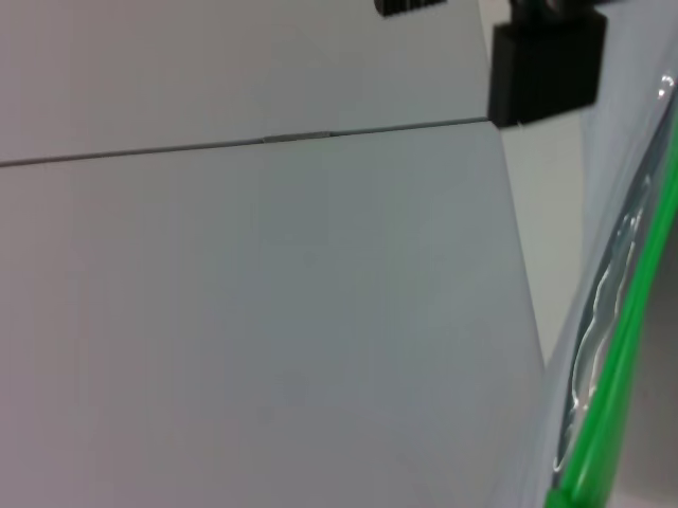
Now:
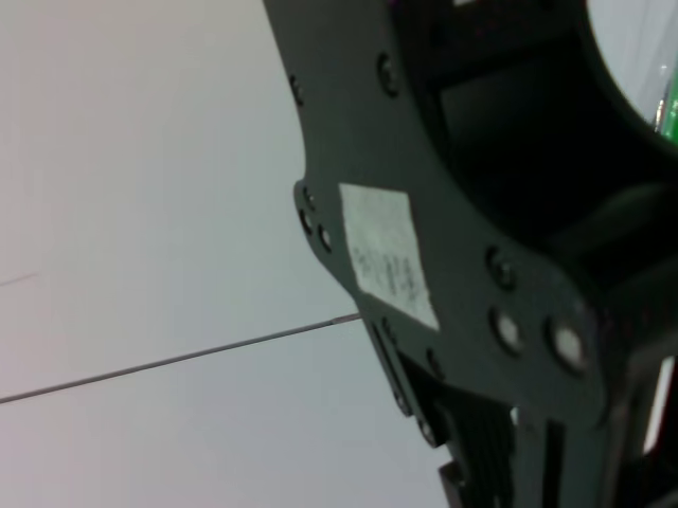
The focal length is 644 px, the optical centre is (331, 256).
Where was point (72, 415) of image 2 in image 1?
out of view
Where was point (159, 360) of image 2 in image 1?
[69, 154]
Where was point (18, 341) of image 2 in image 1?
out of view
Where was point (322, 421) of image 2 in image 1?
[240, 240]
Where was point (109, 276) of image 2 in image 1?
[18, 53]
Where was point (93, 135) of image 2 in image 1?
out of view
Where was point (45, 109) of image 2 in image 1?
out of view
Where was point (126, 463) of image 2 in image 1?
[26, 256]
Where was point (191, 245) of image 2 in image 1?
[114, 31]
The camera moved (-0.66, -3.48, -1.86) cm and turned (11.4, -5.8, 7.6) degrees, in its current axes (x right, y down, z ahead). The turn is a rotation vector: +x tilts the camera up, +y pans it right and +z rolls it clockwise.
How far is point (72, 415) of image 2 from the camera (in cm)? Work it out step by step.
In image 1: out of view, so can't triangulate
Estimated depth ≈ 46.4 cm
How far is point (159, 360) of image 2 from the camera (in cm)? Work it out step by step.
In image 1: (69, 154)
Lens distortion: small
Corrected for the turn = (69, 154) rotated by (-11.4, 5.8, -7.6) degrees = (141, 314)
Shift in y = 314 − 360 = -46 px
Pixels from centre = 314 − 256 = 58 px
Depth = (focal length × move down − pixels from centre × move ahead) / shift = (644 × (-3.48) − 58 × (-1.86)) / (-46) = (-2241.12 − (-107.88)) / (-46) = -2133.24 / (-46) = 46.4 cm
